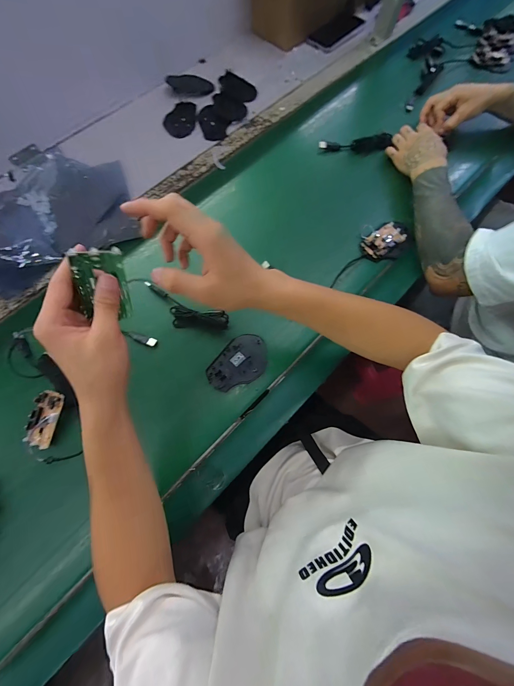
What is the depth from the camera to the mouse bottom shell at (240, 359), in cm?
45.5
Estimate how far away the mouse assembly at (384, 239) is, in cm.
52.2
